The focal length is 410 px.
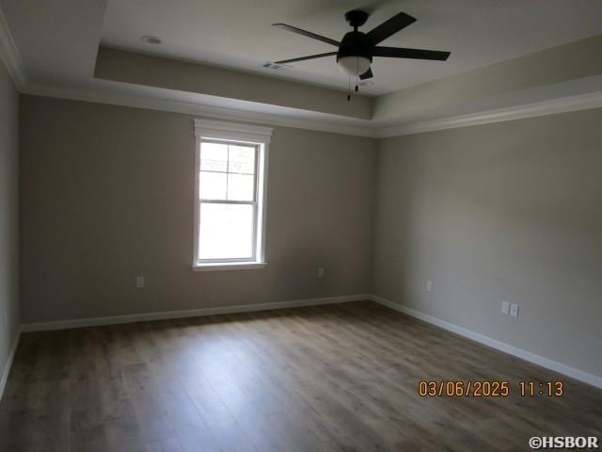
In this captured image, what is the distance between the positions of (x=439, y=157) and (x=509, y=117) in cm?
92

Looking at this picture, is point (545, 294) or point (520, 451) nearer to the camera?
point (520, 451)

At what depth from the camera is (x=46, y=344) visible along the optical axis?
371 centimetres

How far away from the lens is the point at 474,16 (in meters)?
2.67

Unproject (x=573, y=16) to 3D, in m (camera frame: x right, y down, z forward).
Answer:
(1.70, -1.31, 2.60)

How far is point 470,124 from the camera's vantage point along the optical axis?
4.42 m

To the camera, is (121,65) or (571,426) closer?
(571,426)

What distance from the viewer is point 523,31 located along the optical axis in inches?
113

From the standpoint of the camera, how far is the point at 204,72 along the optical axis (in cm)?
399

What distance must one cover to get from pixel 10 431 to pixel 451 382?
9.87 ft

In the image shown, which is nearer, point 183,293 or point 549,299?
point 549,299

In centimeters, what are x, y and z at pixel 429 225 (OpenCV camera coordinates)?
(154, -1, 496)

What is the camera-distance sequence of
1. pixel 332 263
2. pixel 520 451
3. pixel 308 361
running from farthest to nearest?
pixel 332 263 > pixel 308 361 > pixel 520 451

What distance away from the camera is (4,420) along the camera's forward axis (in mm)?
2492

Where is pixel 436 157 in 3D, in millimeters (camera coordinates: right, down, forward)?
(1587, -796, 4844)

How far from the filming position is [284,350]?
12.6 ft

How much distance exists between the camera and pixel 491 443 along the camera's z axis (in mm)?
2502

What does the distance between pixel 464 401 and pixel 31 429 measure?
2819 millimetres

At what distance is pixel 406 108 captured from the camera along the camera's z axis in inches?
178

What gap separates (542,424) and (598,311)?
1211 mm

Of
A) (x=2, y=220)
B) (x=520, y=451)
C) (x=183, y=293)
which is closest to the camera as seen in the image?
(x=520, y=451)

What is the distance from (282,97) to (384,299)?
9.82 feet

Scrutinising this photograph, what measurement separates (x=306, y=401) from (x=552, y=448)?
154 cm
